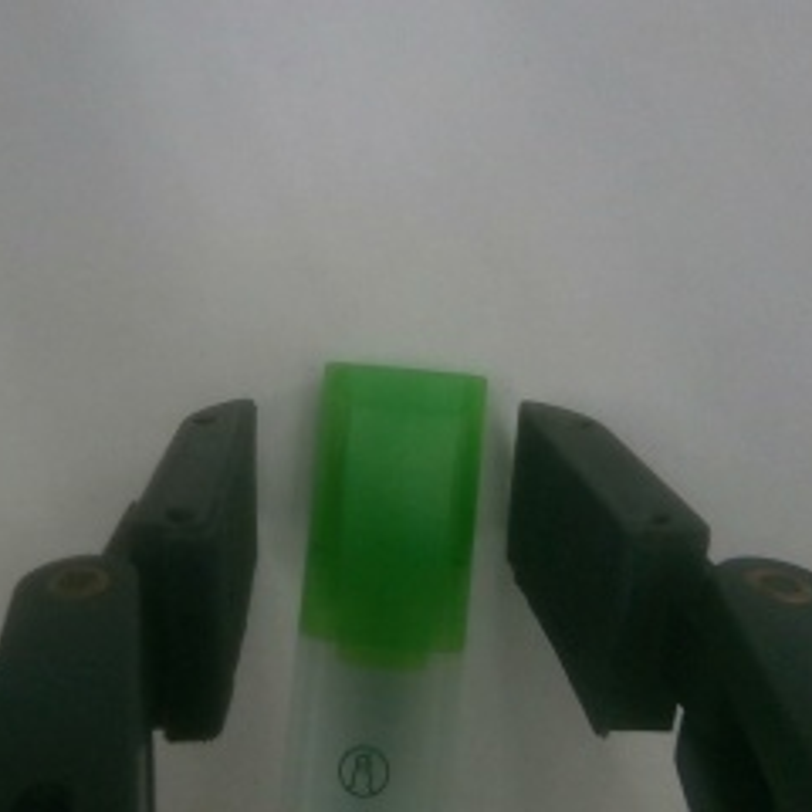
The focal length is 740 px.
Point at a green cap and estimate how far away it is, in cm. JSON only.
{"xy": [404, 414], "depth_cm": 10.5}
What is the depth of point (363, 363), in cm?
11.6
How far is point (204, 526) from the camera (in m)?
0.070
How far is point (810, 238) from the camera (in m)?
0.115
